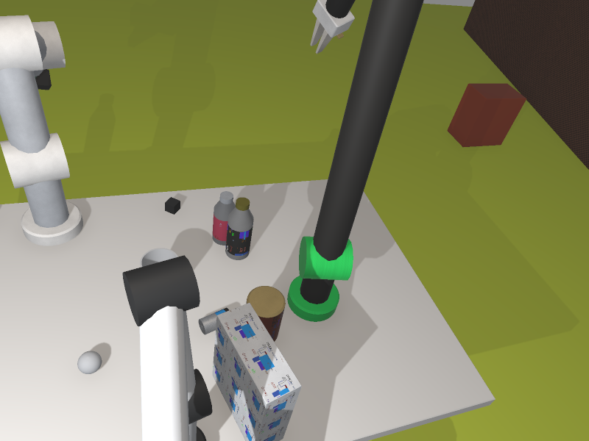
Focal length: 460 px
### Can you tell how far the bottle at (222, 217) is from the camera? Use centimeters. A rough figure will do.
The depth is 103 centimeters.

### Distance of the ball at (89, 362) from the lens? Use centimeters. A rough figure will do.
It's about 79 centimeters away.

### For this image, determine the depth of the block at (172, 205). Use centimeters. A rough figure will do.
Estimated at 113 centimeters.

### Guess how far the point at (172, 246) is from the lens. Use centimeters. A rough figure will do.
The point at (172, 246) sits about 107 centimeters away.

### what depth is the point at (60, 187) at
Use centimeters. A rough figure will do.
The camera is 97 centimeters from the point at (60, 187).

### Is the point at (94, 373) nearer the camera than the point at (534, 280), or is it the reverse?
Should be the point at (94, 373).

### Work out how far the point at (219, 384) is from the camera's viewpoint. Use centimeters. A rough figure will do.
I'd estimate 83 centimeters.

